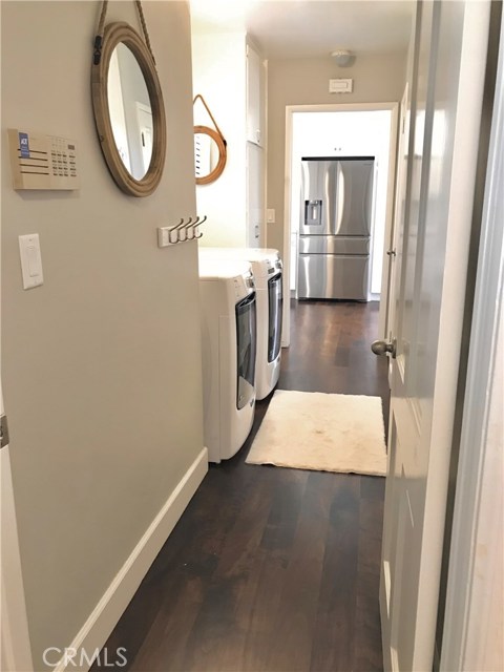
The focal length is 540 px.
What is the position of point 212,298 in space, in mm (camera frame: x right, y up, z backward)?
(-195, 185, -2654)

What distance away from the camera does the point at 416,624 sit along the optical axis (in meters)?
0.91

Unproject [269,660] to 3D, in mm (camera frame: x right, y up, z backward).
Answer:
(53, -987, -1626)

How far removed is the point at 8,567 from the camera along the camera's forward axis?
1017 mm

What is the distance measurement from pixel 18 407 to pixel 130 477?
2.30 feet

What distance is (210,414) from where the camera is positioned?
2795 mm

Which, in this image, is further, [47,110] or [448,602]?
[47,110]

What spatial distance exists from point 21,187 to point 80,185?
0.27m

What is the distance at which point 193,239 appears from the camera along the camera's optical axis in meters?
2.37

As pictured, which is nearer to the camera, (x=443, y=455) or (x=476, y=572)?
(x=476, y=572)

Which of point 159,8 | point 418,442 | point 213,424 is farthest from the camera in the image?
point 213,424

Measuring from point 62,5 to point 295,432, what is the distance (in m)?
2.43

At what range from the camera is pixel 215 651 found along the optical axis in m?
1.66

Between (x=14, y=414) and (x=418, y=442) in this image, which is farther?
(x=14, y=414)

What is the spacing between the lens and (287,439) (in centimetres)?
309

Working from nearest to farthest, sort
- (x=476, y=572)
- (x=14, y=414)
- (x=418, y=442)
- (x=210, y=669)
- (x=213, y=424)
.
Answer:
(x=476, y=572) < (x=418, y=442) < (x=14, y=414) < (x=210, y=669) < (x=213, y=424)

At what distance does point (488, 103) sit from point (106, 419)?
4.39 ft

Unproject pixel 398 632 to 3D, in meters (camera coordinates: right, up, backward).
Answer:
(0.35, -0.71, -1.28)

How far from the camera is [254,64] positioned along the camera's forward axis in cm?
403

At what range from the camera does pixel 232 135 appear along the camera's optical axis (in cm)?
388

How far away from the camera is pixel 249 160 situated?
4.03m

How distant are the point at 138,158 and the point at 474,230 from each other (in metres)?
1.33

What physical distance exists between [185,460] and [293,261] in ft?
16.6
